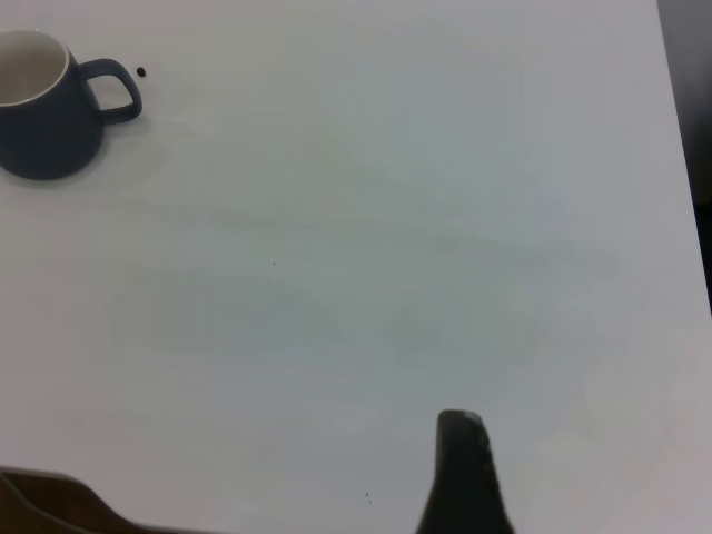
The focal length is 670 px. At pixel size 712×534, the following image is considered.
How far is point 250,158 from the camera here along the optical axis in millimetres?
573

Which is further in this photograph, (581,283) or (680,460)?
(581,283)

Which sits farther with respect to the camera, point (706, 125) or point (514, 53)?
point (706, 125)

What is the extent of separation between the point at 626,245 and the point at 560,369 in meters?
0.128

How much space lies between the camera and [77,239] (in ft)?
1.735

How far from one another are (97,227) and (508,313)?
0.327m

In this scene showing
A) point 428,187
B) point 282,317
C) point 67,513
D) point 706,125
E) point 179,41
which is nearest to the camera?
point 67,513

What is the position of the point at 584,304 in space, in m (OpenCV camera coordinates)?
(0.180, 0.024, 0.522)

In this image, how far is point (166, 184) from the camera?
557mm

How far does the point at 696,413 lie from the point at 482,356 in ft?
0.506

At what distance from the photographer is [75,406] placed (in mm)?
467

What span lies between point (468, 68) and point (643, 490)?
0.389 meters

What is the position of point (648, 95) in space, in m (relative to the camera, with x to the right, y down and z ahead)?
(0.273, -0.163, 0.627)

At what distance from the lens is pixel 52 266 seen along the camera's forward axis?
51.7 cm

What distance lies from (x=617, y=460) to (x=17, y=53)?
0.533 meters

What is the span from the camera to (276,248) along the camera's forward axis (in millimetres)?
533

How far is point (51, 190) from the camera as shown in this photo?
0.549 m

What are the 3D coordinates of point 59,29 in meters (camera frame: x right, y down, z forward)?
(-0.268, -0.225, 0.631)

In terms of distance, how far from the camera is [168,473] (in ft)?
1.471

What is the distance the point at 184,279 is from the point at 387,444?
196mm

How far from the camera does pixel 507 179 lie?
57.5cm

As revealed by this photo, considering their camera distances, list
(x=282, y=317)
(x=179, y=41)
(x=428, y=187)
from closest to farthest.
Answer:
1. (x=282, y=317)
2. (x=428, y=187)
3. (x=179, y=41)
